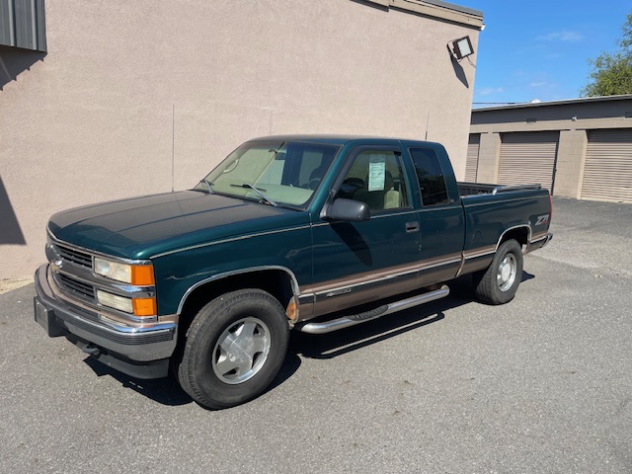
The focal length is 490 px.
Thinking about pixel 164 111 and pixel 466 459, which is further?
pixel 164 111

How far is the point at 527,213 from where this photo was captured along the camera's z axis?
6.06 metres

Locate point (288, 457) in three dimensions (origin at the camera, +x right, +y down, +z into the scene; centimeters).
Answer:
(-17, 135, 297)

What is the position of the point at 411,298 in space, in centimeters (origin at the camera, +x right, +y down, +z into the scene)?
(92, 59, 468)

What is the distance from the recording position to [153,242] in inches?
120

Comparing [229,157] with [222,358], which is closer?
[222,358]

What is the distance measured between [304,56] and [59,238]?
6.29 metres

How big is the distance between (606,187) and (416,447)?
19.8m

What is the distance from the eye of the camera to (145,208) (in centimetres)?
385

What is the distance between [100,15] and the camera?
6.50m

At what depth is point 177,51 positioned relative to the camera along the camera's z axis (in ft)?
23.6

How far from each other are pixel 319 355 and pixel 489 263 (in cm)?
249

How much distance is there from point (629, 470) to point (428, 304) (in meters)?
3.19

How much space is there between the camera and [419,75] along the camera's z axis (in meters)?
10.6

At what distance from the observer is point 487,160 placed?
23.1 meters

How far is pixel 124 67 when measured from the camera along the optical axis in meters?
6.80

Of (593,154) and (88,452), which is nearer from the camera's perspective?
(88,452)

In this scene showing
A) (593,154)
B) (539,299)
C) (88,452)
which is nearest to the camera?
(88,452)

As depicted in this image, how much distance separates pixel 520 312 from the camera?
5852 mm

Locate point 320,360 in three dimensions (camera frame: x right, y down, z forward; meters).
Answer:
(0.04, 1.10, 4.33)

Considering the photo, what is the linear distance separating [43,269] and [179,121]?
388 cm

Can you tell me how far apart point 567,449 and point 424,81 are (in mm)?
9024

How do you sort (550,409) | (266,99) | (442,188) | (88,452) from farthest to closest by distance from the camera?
1. (266,99)
2. (442,188)
3. (550,409)
4. (88,452)
